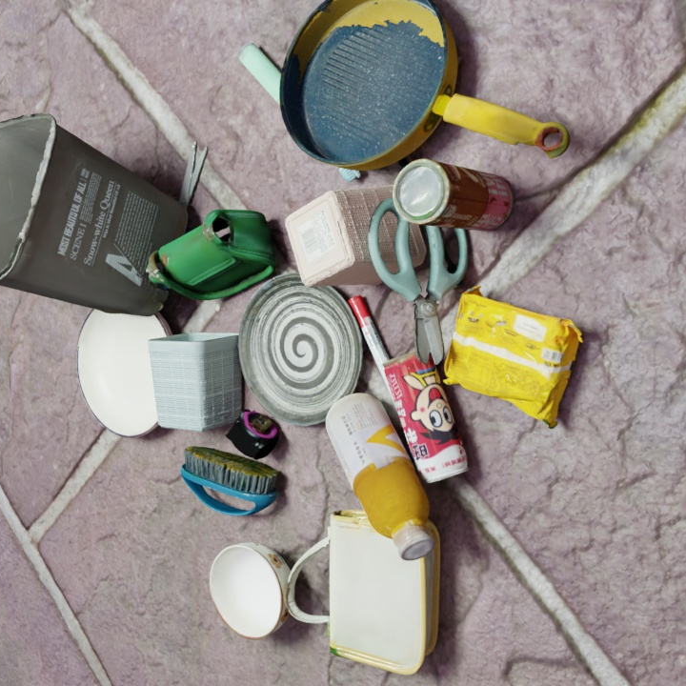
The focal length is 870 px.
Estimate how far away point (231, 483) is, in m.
1.055
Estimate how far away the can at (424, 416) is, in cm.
91.1
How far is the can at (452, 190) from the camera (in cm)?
82.1
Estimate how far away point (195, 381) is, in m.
1.034
